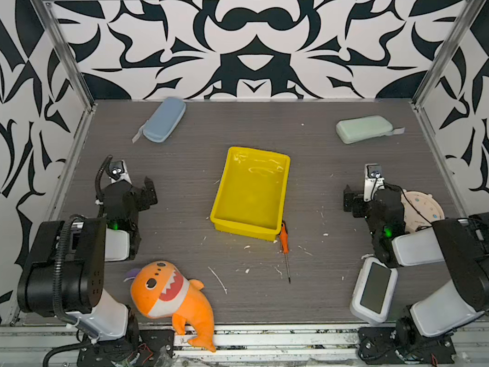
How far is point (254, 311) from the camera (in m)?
0.803
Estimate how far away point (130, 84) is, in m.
1.221
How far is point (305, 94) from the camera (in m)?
1.261
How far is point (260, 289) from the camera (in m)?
0.840
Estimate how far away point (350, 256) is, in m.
0.883
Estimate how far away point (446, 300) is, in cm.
56.5
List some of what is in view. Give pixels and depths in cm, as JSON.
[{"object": "yellow plastic bin", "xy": [250, 202], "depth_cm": 97.9}, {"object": "blue zipper case", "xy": [160, 125], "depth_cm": 113.9}, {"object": "orange shark plush toy", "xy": [159, 291], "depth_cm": 74.6}]
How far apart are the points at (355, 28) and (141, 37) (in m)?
0.660
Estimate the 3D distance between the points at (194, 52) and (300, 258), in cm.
69.9
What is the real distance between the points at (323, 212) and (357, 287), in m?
0.214
